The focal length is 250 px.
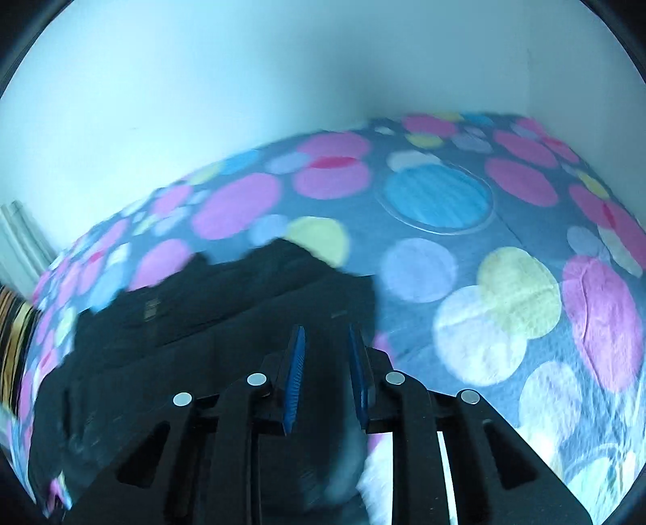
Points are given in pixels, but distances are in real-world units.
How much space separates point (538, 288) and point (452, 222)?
0.401ft

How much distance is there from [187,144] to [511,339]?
681mm

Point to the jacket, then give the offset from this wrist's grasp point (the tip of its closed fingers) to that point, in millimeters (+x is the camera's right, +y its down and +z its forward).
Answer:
[194, 343], offset (-116, 27, 59)

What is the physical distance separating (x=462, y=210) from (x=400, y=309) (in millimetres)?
156

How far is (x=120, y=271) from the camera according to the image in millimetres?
340

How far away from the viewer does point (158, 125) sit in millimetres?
413

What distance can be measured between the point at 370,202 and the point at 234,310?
205 mm

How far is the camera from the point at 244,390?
2.61 inches

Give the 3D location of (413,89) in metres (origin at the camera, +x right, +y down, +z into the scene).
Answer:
(0.201, -0.421, 0.436)

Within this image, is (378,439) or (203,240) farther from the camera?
(203,240)

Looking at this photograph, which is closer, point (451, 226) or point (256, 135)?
point (451, 226)

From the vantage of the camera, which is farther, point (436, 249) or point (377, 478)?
point (436, 249)

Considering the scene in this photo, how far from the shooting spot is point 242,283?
224 millimetres

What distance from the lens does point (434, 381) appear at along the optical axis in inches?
6.26

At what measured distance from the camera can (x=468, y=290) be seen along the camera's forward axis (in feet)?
0.648

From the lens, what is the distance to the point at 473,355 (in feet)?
0.531

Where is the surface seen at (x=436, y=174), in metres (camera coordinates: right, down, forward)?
(0.159, -0.140, 0.315)

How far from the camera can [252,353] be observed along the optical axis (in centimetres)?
17.4
